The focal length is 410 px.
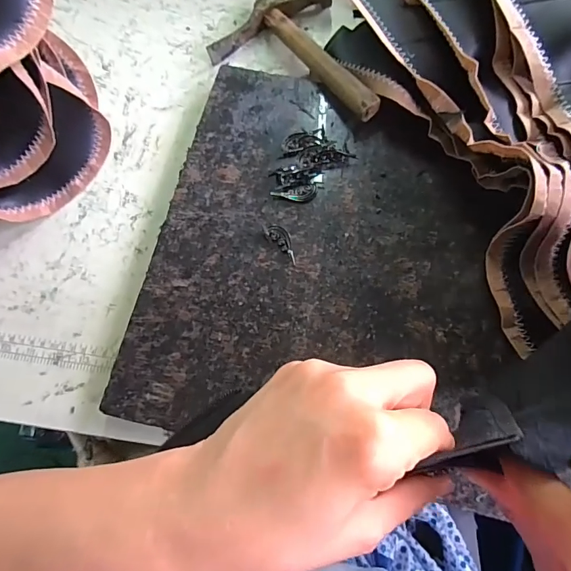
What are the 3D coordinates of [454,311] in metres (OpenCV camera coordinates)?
(0.148, 0.022, 0.349)

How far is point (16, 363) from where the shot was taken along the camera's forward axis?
0.394 metres

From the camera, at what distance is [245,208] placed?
38.8 centimetres

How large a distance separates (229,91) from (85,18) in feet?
0.717

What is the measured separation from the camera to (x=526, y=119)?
33.2cm

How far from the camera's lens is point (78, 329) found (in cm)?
39.5

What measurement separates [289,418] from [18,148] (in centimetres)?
38.6

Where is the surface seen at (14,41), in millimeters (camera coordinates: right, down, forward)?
(-213, -193, 332)

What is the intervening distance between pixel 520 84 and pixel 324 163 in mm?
183

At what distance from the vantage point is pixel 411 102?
1.198 ft

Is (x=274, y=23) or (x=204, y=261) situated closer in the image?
(x=204, y=261)

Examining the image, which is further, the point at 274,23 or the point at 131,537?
the point at 274,23

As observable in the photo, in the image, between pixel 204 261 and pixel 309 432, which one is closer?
pixel 309 432

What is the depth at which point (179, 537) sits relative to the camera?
155mm

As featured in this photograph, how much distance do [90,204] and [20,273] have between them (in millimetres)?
94

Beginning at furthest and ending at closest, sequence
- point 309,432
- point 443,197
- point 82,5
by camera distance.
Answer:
point 82,5 → point 443,197 → point 309,432

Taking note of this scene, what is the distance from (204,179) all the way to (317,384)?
0.939 feet

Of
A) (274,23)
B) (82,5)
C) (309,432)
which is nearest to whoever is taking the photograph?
(309,432)

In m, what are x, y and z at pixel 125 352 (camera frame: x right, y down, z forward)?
(-0.139, 0.058, 0.367)

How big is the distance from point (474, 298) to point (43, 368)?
396mm

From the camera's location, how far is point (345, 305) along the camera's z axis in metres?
0.358

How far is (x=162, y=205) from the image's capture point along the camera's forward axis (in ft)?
1.381

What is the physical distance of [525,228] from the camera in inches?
12.45
